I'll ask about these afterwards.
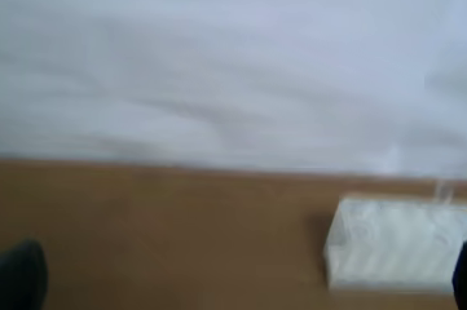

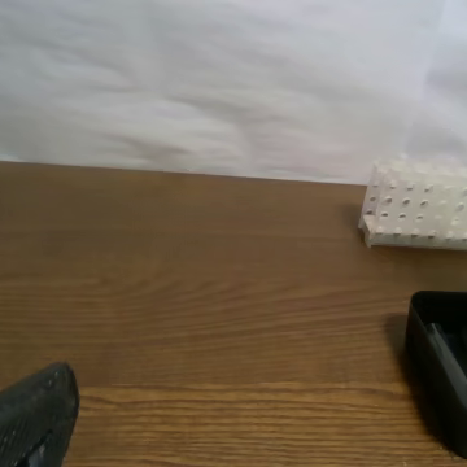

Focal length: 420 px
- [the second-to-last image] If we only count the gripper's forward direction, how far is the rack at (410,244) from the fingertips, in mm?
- 252 millimetres
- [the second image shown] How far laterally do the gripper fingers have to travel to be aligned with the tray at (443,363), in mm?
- right: 111 millimetres
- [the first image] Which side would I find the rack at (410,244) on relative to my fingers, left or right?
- right
